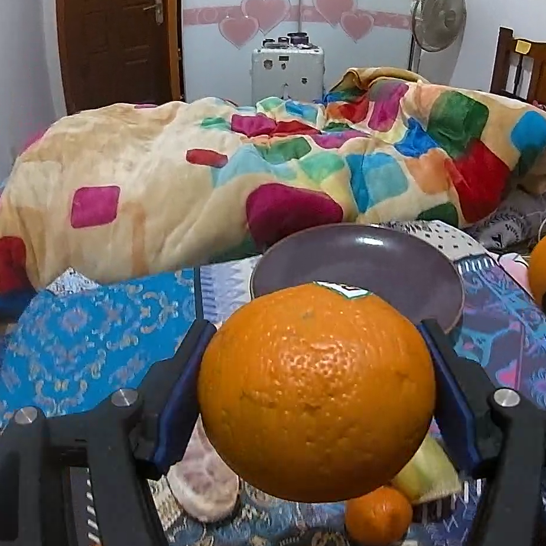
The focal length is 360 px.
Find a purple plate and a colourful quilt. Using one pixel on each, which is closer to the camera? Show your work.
Purple plate: at (374, 258), depth ≈ 37.9 cm
Colourful quilt: at (256, 163), depth ≈ 59.7 cm
Compare the depths: 37.9 < 59.7
Closer to the camera: purple plate
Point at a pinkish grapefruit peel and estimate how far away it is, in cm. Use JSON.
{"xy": [206, 477], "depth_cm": 16.9}
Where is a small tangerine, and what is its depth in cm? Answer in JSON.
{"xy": [377, 512], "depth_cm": 14.7}
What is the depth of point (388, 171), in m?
0.681
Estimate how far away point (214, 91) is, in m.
1.948
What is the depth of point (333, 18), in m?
1.896
